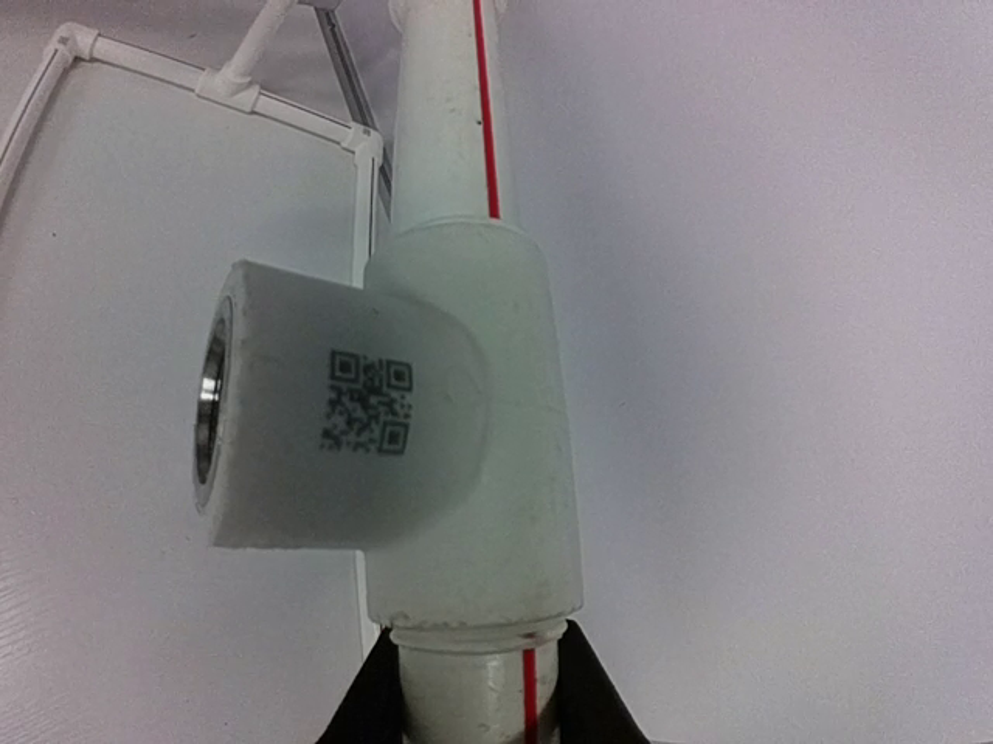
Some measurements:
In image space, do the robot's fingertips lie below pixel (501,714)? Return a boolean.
False.
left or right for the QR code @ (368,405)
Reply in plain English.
With respect to the fingers, the QR code @ (368,405) is located on the left.
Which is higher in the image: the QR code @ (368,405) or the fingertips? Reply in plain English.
In the image, the QR code @ (368,405) appears higher than the fingertips.
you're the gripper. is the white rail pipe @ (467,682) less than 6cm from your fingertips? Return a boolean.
true
